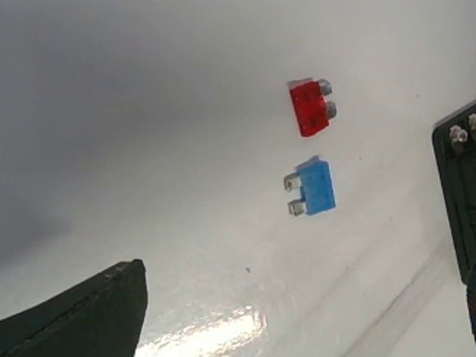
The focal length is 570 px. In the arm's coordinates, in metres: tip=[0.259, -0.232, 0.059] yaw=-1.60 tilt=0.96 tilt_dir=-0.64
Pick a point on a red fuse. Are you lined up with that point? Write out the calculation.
Red fuse: at (313, 110)
Where the gripper would land, going straight down: (186, 236)
Gap right in the image ~ 0.052 m
Gap up in the image ~ 0.042 m
Image right, in the arm's axes = (cos(yaw), sin(yaw)) = (cos(-1.60), sin(-1.60)) = (-0.029, -1.000)
Image up, in the arm's axes = (-sin(yaw), cos(yaw)) = (1.000, -0.029)
Move = gap right * image right + gap up * image up = 0.052 * (-0.029, -1.000) + 0.042 * (1.000, -0.029) = (0.040, -0.053) m
Goal = tip + move = (0.259, -0.232) + (0.040, -0.053) = (0.299, -0.285) m
Distance to move = sqrt(0.040**2 + (-0.053)**2) = 0.066 m
Lined up (within 0.02 m)? 0.066 >= 0.02, so no
